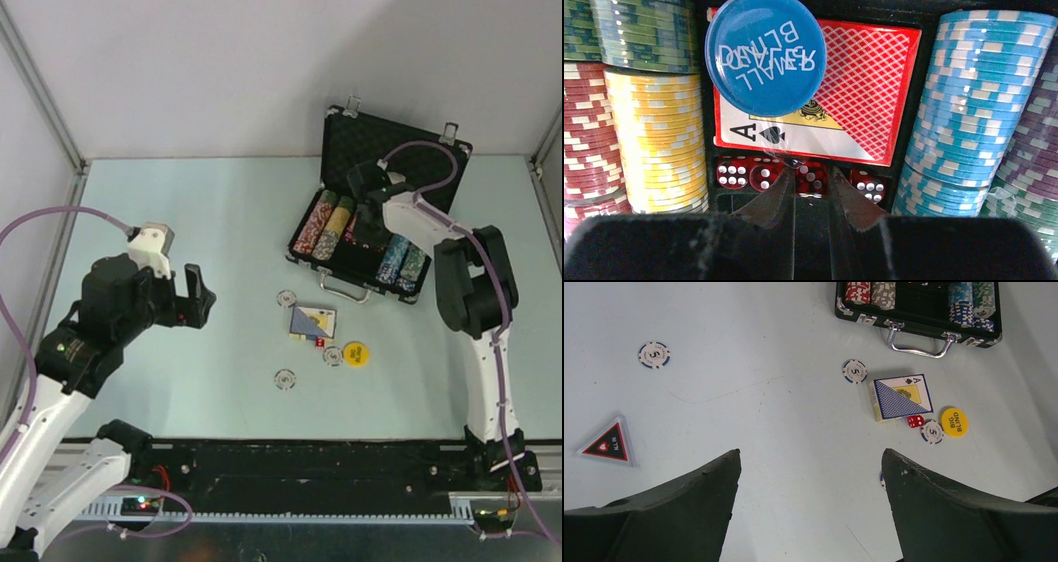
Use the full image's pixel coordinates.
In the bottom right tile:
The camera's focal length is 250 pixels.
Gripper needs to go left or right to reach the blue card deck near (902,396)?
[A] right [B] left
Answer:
A
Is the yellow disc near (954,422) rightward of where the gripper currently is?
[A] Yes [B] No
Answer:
A
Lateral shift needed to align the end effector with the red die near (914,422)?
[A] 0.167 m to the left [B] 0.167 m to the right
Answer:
B
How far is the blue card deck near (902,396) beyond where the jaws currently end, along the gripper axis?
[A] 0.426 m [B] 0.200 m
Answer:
B
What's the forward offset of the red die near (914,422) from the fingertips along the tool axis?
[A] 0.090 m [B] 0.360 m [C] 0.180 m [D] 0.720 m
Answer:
C
